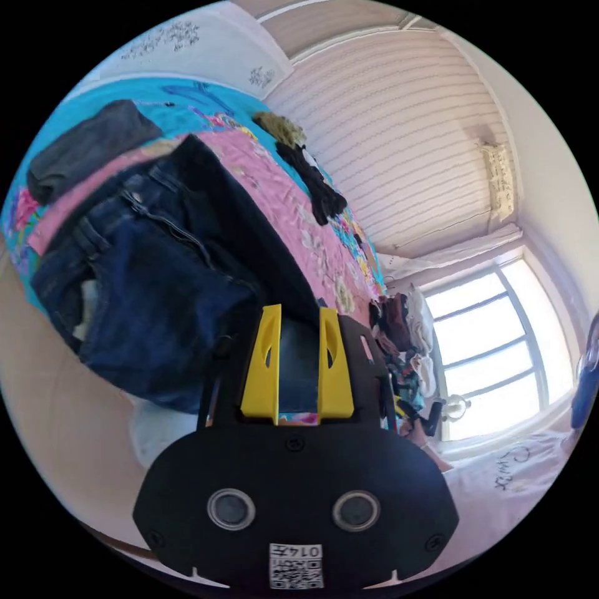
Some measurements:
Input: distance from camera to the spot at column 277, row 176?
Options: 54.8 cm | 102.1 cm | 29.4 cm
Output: 54.8 cm
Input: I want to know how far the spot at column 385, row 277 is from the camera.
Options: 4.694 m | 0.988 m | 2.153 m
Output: 2.153 m
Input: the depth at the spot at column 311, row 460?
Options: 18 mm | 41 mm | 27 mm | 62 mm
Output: 41 mm
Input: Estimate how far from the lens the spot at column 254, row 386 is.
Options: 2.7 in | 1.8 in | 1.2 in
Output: 2.7 in
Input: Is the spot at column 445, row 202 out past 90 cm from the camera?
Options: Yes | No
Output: Yes
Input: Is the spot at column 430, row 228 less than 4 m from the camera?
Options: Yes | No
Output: Yes
